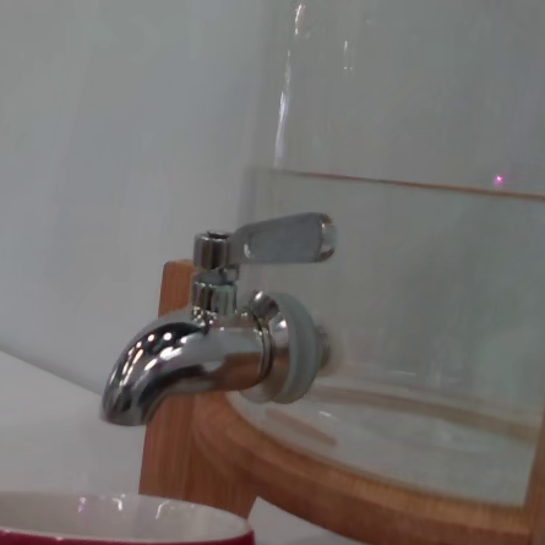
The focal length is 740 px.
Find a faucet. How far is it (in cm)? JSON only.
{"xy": [265, 348], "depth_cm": 20.8}
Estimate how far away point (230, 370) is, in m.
0.206
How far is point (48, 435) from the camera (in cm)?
47.0
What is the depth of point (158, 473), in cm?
30.6
